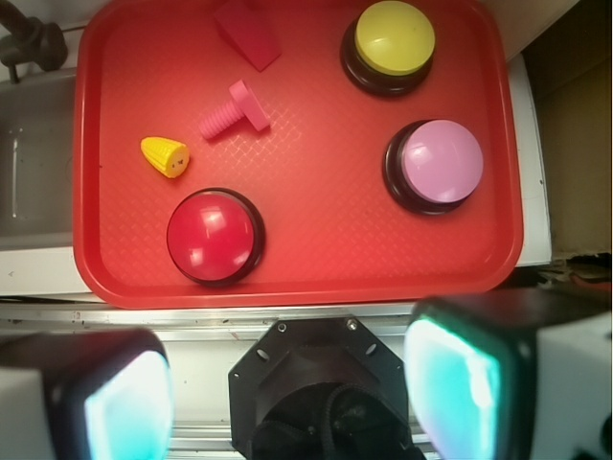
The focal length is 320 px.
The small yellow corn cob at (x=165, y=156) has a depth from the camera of 26.1 centimetres.
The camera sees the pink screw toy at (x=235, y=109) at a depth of 26.9 centimetres.
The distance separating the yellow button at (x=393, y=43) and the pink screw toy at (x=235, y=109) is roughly 15.0 centimetres.
